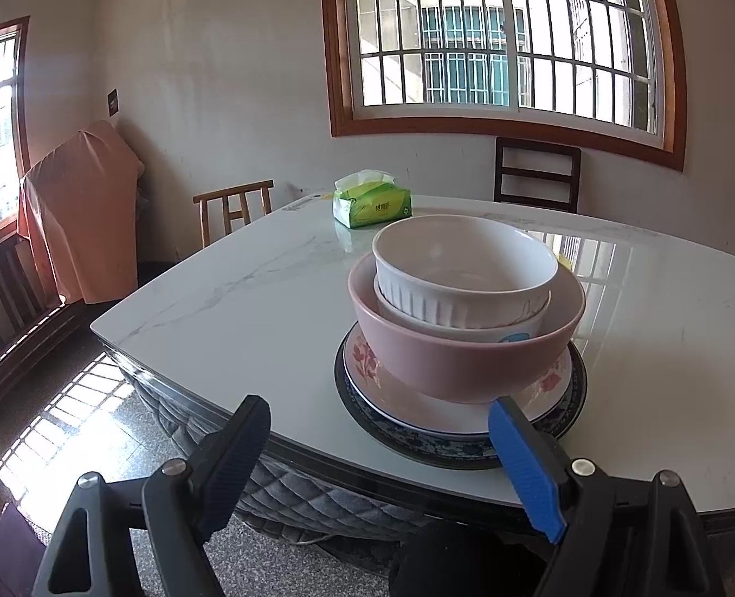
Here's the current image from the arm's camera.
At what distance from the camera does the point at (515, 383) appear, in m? 0.159 m
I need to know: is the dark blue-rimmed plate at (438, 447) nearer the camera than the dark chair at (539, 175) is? Yes
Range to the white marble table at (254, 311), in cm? 37.0 cm
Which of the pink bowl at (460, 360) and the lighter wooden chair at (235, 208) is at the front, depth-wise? The pink bowl
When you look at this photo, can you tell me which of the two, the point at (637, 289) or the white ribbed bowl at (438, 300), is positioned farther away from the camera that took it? The point at (637, 289)
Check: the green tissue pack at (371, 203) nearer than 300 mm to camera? No
